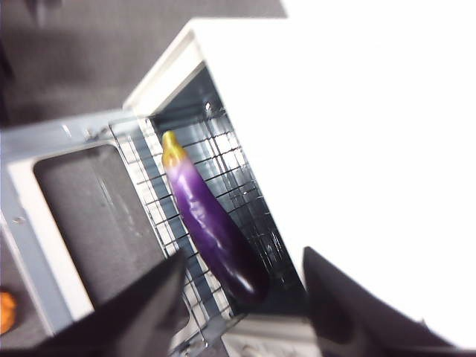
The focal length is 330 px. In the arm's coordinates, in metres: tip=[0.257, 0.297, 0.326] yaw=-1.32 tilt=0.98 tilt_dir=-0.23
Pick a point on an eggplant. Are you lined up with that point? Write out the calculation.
Eggplant: at (212, 222)
Where the gripper would land, going straight down: (82, 306)
Error right in the picture ≈ 0.089 m
Error up in the picture ≈ 0.080 m
Picture right, in the arm's axes = (cos(yaw), sin(yaw)) = (cos(-1.32), sin(-1.32)) = (0.248, -0.969)
Picture up, in the arm's axes = (-sin(yaw), cos(yaw)) = (0.969, 0.248)
Move = error right × picture right + error up × picture up = 0.089 × (0.248, -0.969) + 0.080 × (0.969, 0.248) = (0.100, -0.066) m
Goal = tip + move = (0.257, 0.297) + (0.100, -0.066) = (0.357, 0.231) m
Distance to move = √(0.100² + (-0.066)²) = 0.120 m
Lined up (within 0.02 m)? 0.120 ≥ 0.02, so no
